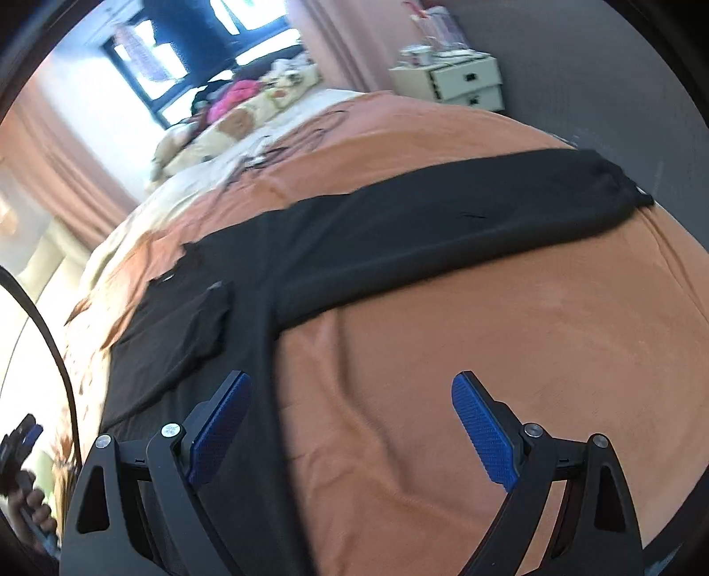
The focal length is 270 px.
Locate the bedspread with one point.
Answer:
(488, 319)

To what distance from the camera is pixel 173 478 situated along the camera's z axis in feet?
0.15

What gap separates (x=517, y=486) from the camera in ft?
0.14

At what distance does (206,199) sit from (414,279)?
0.63m

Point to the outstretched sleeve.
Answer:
(465, 222)

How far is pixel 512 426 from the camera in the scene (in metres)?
0.07

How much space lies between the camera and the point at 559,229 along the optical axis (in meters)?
0.18

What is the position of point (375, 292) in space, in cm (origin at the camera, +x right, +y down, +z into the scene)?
(2.1, -0.4, 24.2)

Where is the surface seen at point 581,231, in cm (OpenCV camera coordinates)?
(19.8, -5.7, 17.5)

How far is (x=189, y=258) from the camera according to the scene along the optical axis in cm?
45.2

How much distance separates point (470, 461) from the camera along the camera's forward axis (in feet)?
0.45

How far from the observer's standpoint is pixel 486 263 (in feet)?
0.69

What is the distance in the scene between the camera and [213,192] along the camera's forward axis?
2.076 feet
